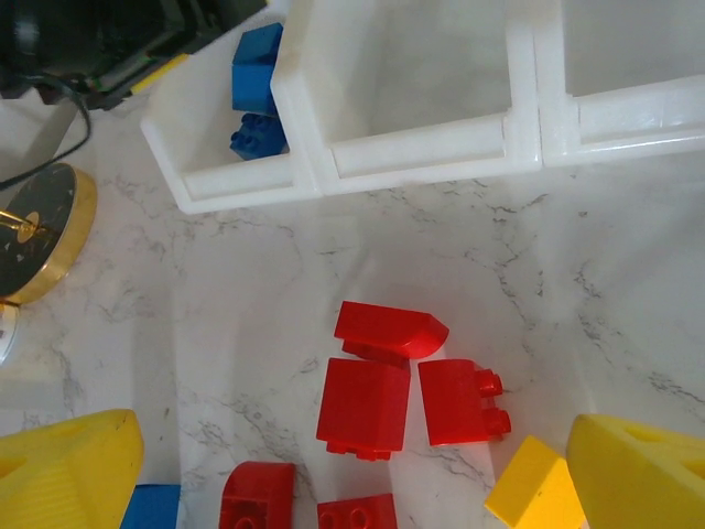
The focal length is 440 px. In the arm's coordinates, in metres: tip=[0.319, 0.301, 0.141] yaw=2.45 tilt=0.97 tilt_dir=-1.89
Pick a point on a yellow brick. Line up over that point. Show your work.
Yellow brick: pixel (534, 496)
Where the gripper would land: (486, 455)
Offset right in the picture: about 0.021 m
Offset up in the picture: about -0.015 m
Picture right, in the arm's axes = (cos(yaw), sin(yaw)) = (cos(2.45), sin(2.45)) = (-0.770, 0.638)
Picture up, in the arm's axes = (-sin(yaw), cos(yaw)) = (-0.638, -0.770)
Move = offset right * picture right + offset up * picture up = 0.021 * (-0.770, 0.638) + (-0.015) * (-0.638, -0.770) = (-0.007, 0.025) m
New position = tip + move = (0.319, 0.301) + (-0.007, 0.025) = (0.312, 0.326) m
Length of the move = sqrt((-0.007)^2 + 0.025^2) = 0.026 m
Lined up before the move (within 0.02 m)? 0.026 >= 0.02, so no
